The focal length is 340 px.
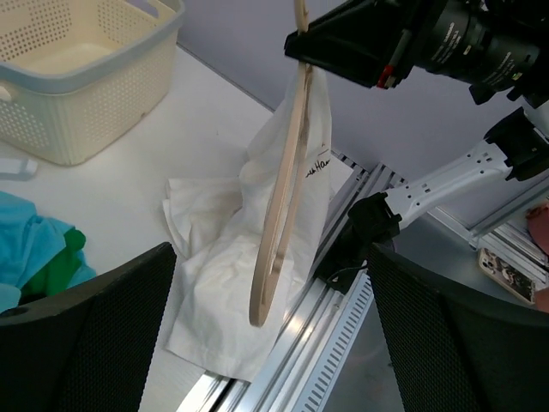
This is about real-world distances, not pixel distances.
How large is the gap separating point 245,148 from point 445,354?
2.278 feet

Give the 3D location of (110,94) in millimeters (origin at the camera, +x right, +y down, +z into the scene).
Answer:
(-272, -188, 544)

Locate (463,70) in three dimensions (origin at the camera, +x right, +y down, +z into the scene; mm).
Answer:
(164, -121, 289)

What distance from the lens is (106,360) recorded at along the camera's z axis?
0.293 feet

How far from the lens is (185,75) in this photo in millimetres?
828

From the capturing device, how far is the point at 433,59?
0.28 m

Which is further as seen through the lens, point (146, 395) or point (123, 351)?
point (146, 395)

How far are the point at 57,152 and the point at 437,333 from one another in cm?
62.5

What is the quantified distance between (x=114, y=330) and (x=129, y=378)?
21 millimetres

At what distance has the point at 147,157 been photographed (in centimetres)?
65.0

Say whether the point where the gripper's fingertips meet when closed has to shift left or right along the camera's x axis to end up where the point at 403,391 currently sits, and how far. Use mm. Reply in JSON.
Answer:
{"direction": "right", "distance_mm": 45}

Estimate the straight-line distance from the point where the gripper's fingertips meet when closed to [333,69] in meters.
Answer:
0.20

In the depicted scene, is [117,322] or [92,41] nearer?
[117,322]

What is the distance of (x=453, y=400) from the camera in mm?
81

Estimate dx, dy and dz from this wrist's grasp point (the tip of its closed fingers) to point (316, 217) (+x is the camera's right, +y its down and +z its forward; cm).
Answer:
(6.6, -0.6, 38.4)

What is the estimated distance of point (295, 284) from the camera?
57.4cm

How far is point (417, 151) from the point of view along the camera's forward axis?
82.2 cm

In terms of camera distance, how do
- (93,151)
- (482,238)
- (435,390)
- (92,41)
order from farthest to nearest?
(482,238)
(92,41)
(93,151)
(435,390)

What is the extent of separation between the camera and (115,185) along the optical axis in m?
0.59

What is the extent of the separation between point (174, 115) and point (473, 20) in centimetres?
61.0

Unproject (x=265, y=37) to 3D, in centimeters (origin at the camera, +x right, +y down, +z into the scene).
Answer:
(-2.6, -43.9, 84.9)

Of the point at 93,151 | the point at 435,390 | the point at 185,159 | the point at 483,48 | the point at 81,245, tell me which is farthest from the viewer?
the point at 185,159

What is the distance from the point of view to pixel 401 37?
0.864 feet

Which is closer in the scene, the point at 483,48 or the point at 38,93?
the point at 483,48

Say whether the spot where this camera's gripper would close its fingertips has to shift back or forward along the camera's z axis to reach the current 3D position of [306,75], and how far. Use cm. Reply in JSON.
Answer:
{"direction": "forward", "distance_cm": 14.8}

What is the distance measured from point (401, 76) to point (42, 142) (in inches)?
21.39

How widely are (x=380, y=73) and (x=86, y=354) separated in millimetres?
287
